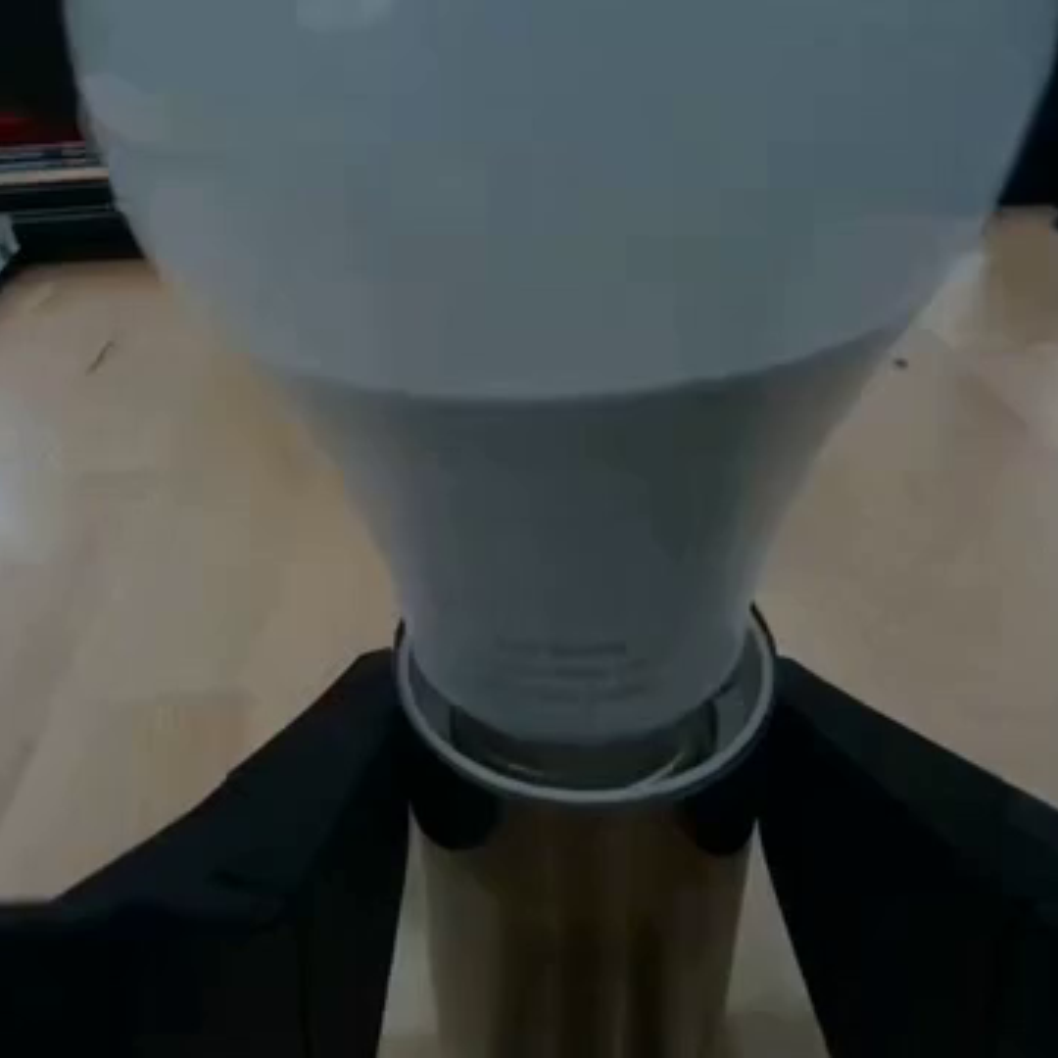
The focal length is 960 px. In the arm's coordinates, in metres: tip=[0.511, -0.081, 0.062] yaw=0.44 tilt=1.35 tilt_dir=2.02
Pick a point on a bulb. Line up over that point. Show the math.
Bulb: at (565, 224)
Spot straight below the gripper: (571, 1025)
Error right in the picture ≈ -0.005 m
Error up in the picture ≈ -0.029 m (measured in the arm's xy plane; from this camera angle, the point appears above the landing spot)
Picture right, in the arm's axes = (cos(yaw), sin(yaw)) = (cos(0.44), sin(0.44)) = (0.905, 0.426)
Picture up, in the arm's axes = (-sin(yaw), cos(yaw)) = (-0.426, 0.905)
Move = error right × picture right + error up × picture up = -0.005 × (0.905, 0.426) + (-0.029) × (-0.426, 0.905) = (0.008, -0.028) m
New position = tip + move = (0.511, -0.081) + (0.008, -0.028) = (0.519, -0.109) m
Length of the move = √(0.008² + (-0.028)²) = 0.029 m
Already lined up (within 0.02 m)? 0.029 ≥ 0.02, so no
